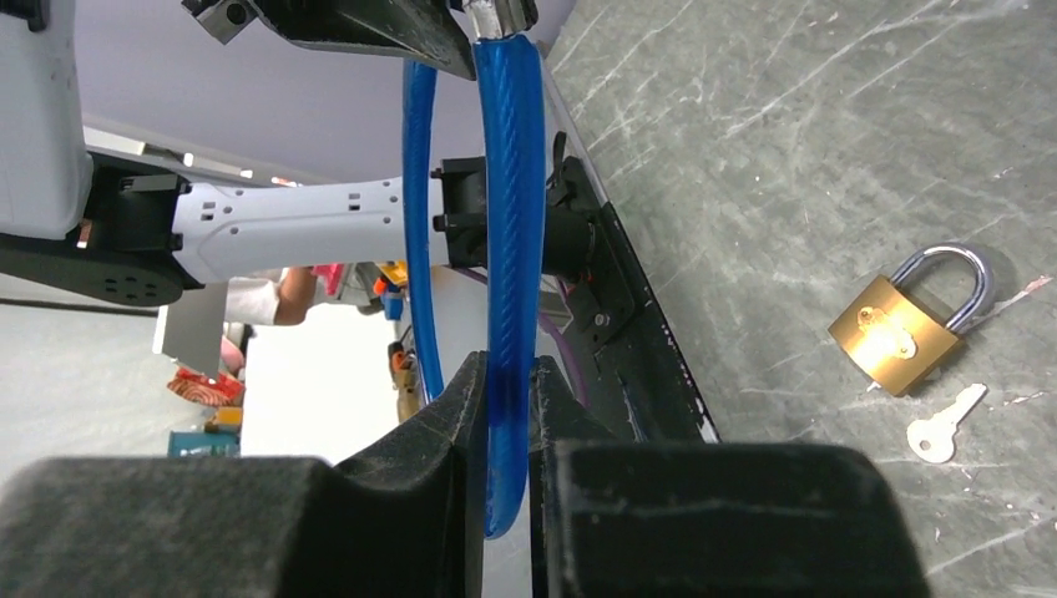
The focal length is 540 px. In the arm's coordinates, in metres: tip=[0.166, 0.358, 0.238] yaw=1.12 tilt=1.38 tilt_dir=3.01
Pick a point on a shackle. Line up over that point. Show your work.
Shackle: at (945, 249)
Where the gripper would land: (929, 411)
Gap right in the picture ≈ 0.028 m
Gap up in the picture ≈ 0.071 m
Picture right, in the arm's axes = (cos(yaw), sin(yaw)) = (cos(1.12), sin(1.12)) = (0.436, 0.900)
Picture up, in the arm's axes = (-sin(yaw), cos(yaw)) = (-0.900, 0.436)
Move = gap right × picture right + gap up × picture up = 0.028 × (0.436, 0.900) + 0.071 × (-0.900, 0.436) = (-0.052, 0.056) m
Goal = tip + move = (0.166, 0.358) + (-0.052, 0.056) = (0.114, 0.414) m
Length of the move = √((-0.052)² + 0.056²) = 0.076 m
Lined up before moving (within 0.02 m)? 0.076 ≥ 0.02, so no
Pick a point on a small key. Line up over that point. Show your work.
Small key: at (930, 432)
Where the gripper would land: (929, 411)
Gap right in the picture ≈ -0.001 m
Gap up in the picture ≈ -0.009 m
Picture right, in the arm's axes = (cos(yaw), sin(yaw)) = (cos(1.12), sin(1.12)) = (0.436, 0.900)
Picture up, in the arm's axes = (-sin(yaw), cos(yaw)) = (-0.900, 0.436)
Move = gap right × picture right + gap up × picture up = -0.001 × (0.436, 0.900) + (-0.009) × (-0.900, 0.436) = (0.008, -0.005) m
Goal = tip + move = (0.166, 0.358) + (0.008, -0.005) = (0.174, 0.353) m
Length of the move = √(0.008² + (-0.005)²) = 0.009 m
Lined up before moving (within 0.02 m)? 0.009 < 0.02, so yes
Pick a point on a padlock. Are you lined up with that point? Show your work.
Padlock: at (896, 343)
Where the gripper would land: (929, 411)
Gap right in the picture ≈ 0.000 m
Gap up in the picture ≈ 0.031 m
Picture right, in the arm's axes = (cos(yaw), sin(yaw)) = (cos(1.12), sin(1.12)) = (0.436, 0.900)
Picture up, in the arm's axes = (-sin(yaw), cos(yaw)) = (-0.900, 0.436)
Move = gap right × picture right + gap up × picture up = 0.000 × (0.436, 0.900) + 0.031 × (-0.900, 0.436) = (-0.028, 0.014) m
Goal = tip + move = (0.166, 0.358) + (-0.028, 0.014) = (0.138, 0.372) m
Length of the move = √((-0.028)² + 0.014²) = 0.031 m
Lined up (within 0.02 m)? 0.031 ≥ 0.02, so no
